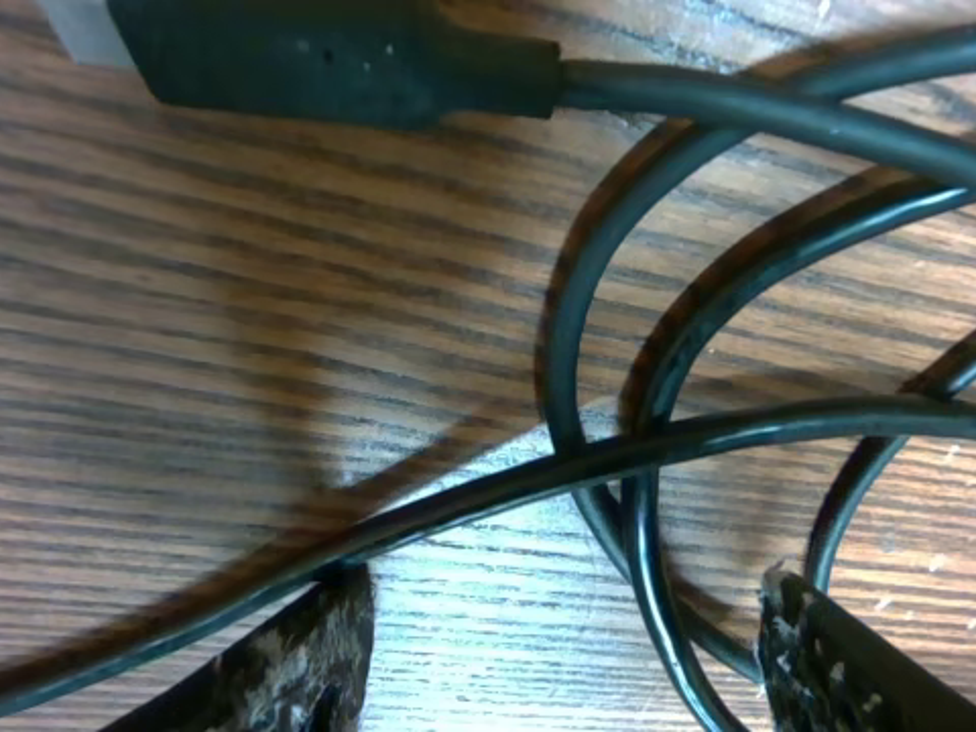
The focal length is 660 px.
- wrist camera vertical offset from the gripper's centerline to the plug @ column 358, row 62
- 7.1 centimetres up.
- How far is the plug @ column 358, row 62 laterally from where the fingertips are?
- 1.8 centimetres left.
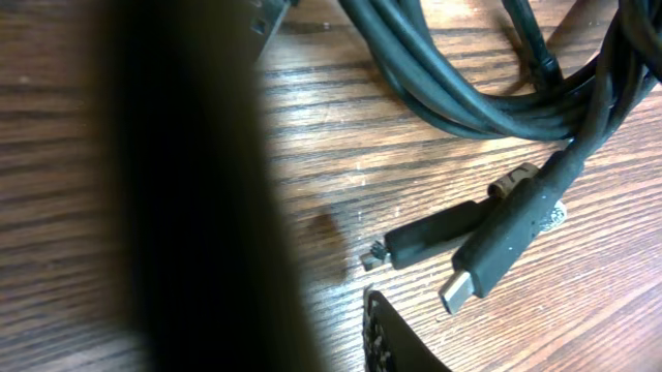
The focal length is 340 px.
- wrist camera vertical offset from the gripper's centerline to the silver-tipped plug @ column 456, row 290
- 2.5 centimetres up.
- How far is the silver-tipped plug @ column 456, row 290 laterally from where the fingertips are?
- 2.5 centimetres right.
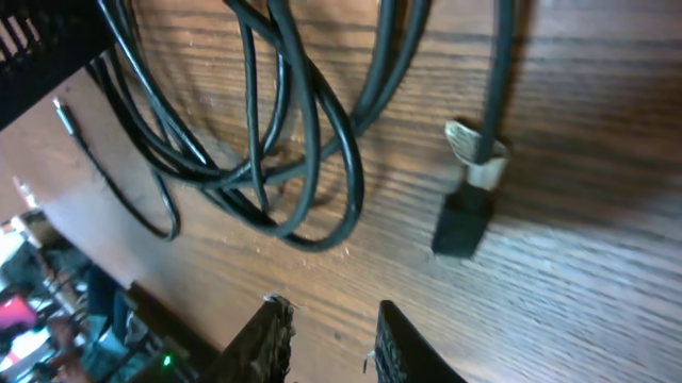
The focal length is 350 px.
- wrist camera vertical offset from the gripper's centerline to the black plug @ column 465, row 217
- 2.6 centimetres up.
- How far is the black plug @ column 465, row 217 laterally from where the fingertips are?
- 3.4 centimetres right.
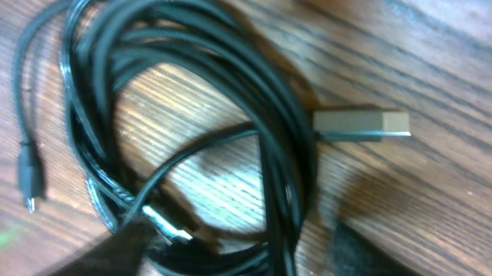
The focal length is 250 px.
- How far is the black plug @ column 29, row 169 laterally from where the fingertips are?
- 12.6 centimetres left.
